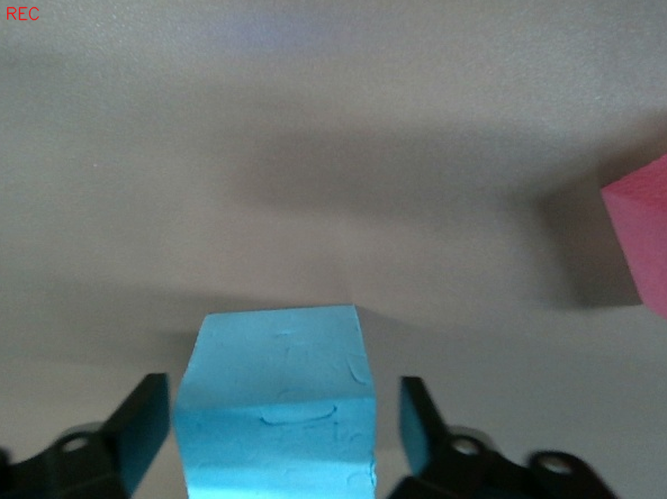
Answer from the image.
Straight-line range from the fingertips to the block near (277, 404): 4 centimeters.
